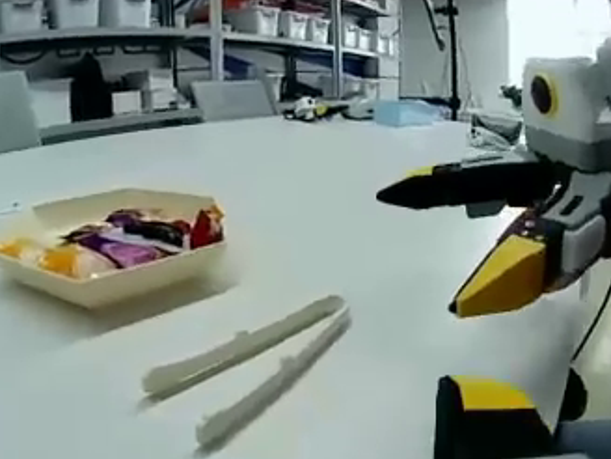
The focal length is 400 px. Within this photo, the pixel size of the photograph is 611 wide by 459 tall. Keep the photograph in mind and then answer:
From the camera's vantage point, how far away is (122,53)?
2.46m

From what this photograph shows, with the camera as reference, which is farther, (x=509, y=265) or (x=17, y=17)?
(x=17, y=17)

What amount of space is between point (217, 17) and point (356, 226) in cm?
242.6

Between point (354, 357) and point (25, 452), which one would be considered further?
point (354, 357)

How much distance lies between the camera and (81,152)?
2.690ft

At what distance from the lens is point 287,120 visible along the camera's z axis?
1.42 meters

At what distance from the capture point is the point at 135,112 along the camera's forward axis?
7.801ft

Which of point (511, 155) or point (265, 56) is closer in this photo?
point (511, 155)

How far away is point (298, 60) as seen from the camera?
12.720ft

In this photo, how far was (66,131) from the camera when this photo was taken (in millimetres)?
1884

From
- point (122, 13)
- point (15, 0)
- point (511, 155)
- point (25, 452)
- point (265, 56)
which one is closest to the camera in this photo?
point (25, 452)

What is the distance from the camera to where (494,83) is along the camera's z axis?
483.5 cm

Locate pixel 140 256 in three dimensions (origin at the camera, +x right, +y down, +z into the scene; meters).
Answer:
(-0.120, 0.021, 0.270)

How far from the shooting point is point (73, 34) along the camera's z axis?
5.586ft

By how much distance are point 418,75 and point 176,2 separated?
12.279 feet

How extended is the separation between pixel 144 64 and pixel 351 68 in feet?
8.60

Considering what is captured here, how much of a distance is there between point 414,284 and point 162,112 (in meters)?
2.37

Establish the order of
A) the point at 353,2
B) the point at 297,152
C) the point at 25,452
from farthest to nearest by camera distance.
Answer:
the point at 353,2, the point at 297,152, the point at 25,452

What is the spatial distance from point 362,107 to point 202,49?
76.88 inches

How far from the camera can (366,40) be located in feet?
13.79

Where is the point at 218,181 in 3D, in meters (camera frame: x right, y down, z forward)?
(-0.130, -0.072, 0.581)

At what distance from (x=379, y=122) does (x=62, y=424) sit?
58.10 inches

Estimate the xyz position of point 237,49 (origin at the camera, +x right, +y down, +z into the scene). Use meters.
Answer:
(-0.546, -1.601, 3.214)
